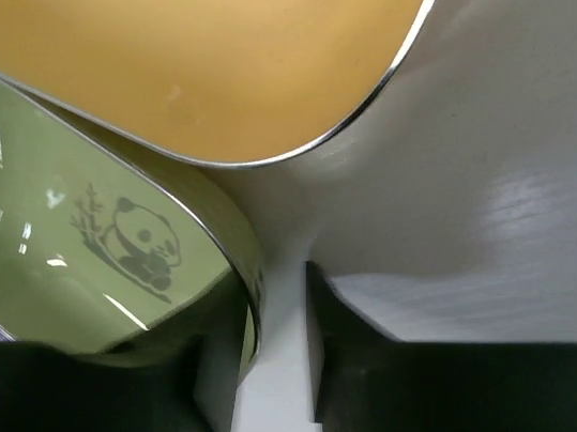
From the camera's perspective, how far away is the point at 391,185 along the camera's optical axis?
123mm

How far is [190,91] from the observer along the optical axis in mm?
108

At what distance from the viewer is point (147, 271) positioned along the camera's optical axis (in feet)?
0.62

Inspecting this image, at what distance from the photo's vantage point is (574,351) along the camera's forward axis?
0.110 ft

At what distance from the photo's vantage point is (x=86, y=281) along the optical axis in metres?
0.21

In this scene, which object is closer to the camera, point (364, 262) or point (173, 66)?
point (173, 66)

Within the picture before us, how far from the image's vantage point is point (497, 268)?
0.402 feet

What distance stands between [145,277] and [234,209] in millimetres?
78

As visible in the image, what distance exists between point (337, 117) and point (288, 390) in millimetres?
151

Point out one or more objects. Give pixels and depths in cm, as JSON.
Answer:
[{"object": "green plate", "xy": [58, 243], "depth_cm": 20.2}, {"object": "yellow plate", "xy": [186, 50], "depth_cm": 11.3}]

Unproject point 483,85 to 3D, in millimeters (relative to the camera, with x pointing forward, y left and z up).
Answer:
(100, -47, 32)

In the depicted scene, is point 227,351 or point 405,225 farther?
point 405,225

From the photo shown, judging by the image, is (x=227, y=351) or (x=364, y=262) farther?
(x=364, y=262)

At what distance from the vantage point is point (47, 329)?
0.664 ft

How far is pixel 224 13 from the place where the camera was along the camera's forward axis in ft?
0.37

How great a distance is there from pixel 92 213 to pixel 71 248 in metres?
0.03

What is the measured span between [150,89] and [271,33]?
34mm

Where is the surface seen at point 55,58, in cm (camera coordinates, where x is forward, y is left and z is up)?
(11.2, 6.2, 4.2)
